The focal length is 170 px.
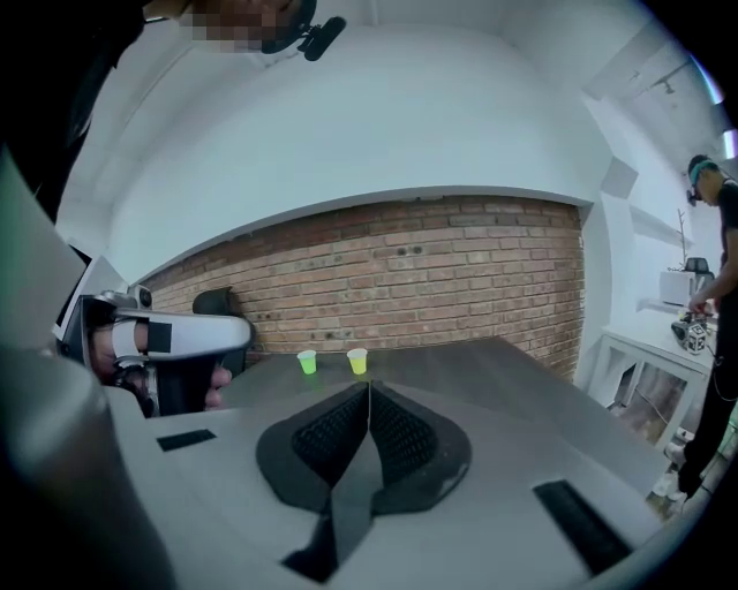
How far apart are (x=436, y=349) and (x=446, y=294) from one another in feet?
0.800

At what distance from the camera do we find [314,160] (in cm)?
60.3

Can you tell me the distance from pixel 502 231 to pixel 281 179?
1009 mm

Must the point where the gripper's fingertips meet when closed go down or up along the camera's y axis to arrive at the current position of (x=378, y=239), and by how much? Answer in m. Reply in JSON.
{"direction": "up", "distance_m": 0.303}

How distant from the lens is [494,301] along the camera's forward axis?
70.1 centimetres

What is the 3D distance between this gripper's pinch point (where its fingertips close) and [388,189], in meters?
0.661

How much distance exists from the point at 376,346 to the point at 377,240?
18.87 inches

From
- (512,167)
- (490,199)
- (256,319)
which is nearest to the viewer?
(512,167)

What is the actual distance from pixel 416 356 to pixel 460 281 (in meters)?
0.374

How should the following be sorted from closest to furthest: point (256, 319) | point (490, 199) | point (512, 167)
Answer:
point (512, 167), point (490, 199), point (256, 319)

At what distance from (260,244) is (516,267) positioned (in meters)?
1.273

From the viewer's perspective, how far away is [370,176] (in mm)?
587

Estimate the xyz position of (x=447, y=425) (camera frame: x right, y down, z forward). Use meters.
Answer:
(0.033, 0.053, 0.059)

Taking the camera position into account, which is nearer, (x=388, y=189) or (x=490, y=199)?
(x=388, y=189)

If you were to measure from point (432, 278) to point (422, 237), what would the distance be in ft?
0.591

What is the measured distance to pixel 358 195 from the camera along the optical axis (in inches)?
23.76

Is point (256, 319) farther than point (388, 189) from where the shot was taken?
Yes

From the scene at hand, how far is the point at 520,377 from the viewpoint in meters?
0.399

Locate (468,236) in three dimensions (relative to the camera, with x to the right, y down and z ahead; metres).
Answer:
(0.439, -0.263, 0.685)

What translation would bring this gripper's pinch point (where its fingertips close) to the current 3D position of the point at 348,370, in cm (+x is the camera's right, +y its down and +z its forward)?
(-7.0, 23.1, 52.9)

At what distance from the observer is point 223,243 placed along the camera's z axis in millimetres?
840

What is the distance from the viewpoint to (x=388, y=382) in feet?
1.744

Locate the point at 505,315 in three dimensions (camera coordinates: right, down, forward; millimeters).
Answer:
(646, 88, 699)

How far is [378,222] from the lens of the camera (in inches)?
28.63

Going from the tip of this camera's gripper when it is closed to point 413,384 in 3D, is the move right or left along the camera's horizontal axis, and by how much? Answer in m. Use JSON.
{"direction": "right", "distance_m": 0.144}

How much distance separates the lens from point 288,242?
2.587 ft
